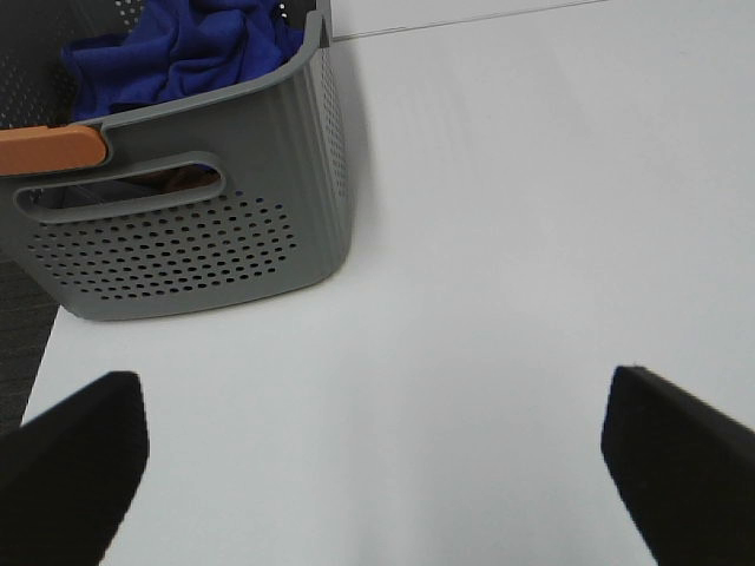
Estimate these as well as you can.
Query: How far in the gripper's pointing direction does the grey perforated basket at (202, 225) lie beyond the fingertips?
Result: 25.8 cm
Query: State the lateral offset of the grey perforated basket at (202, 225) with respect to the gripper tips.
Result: left by 10.7 cm
